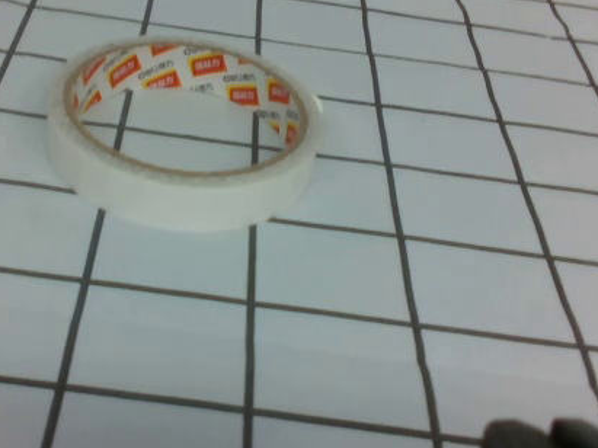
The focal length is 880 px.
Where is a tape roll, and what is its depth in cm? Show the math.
Pixel: (160, 197)
Endpoints: (49, 123), (318, 145)
Span in pixels = √((318 - 49)² + (145 - 123)²) = 270 px
Actual span ≈ 9.6 cm
Distance from the camera = focal length · actual span / span in pixels = 880 · 9.6 / 270 = 31.3 cm
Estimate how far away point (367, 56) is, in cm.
40.8
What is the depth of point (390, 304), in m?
0.29
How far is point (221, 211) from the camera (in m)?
0.30
